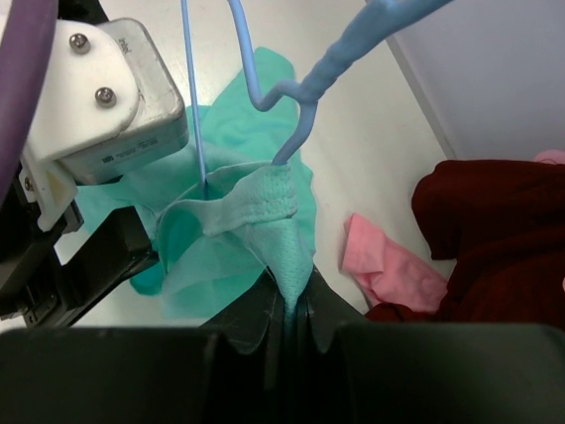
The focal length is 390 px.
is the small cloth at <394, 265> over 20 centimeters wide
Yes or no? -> no
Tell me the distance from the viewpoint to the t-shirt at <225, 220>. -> approximately 14.0 centimeters
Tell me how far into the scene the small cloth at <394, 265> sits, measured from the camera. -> approximately 50.4 centimeters
